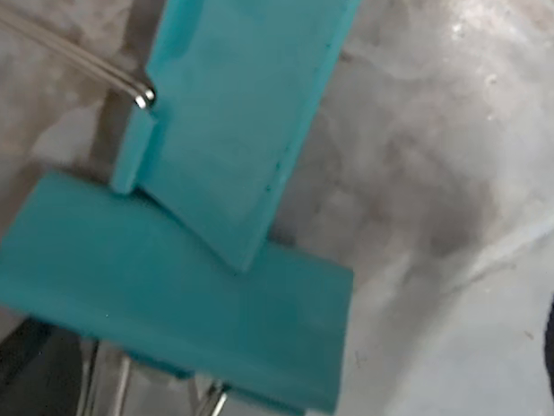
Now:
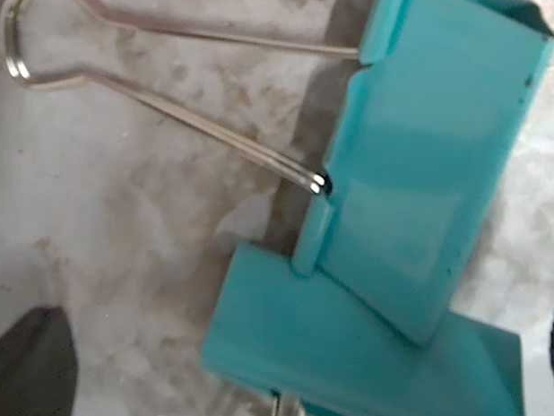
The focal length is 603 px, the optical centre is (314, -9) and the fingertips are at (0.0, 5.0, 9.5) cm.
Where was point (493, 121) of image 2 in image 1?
[320, 20]
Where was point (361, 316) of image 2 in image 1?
[185, 245]
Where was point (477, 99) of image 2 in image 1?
out of view
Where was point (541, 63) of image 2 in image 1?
out of view
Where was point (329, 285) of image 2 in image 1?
[150, 209]
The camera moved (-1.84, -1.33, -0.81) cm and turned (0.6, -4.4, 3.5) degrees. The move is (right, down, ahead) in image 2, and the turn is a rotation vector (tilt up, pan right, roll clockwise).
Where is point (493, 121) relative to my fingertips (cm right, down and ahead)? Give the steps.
In image 1: (320, 20)
Lens distortion: small
With the camera's turn undone = (320, 20) rotated by (-0.6, 4.4, -3.5) degrees = (368, 25)
Parallax in x = 368 - 493 = -125 px
Pixels from centre = 368 - 314 = 54 px
Depth = (focal length * move right - pixels from centre * move ahead) / parallax = (603 * (-1.84) - 54 * (-0.81)) / (-125) = (-1109.52 - (-43.74)) / (-125) = -1065.78 / (-125) = 8.5 cm
Right of the camera ≈ 2.5 cm
Down from the camera ≈ 1.7 cm
Offset = (right, down, depth) - fingertips = (2.5, 1.7, 8.5) - (0.0, 5.0, 9.5) = (2.5, -3.3, -1.0) cm
Is that point where the fingertips would close? no
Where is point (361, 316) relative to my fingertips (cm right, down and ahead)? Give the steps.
In image 1: (185, 245)
Lens distortion: small
With the camera's turn undone = (185, 245) rotated by (-0.6, 4.4, -3.5) degrees = (248, 255)
Parallax in x = 248 - 361 = -113 px
Pixels from centre = 248 - 314 = -66 px
Depth = (focal length * move right - pixels from centre * move ahead) / parallax = (603 * (-1.84) - (-66) * (-0.81)) / (-113) = (-1109.52 - 53.46) / (-113) = -1162.98 / (-113) = 10.3 cm
Right of the camera ≈ 0.8 cm
Down from the camera ≈ 5.2 cm
Offset = (right, down, depth) - fingertips = (0.8, 5.2, 10.3) - (0.0, 5.0, 9.5) = (0.8, 0.2, 0.8) cm
Is that point where the fingertips would close? maybe
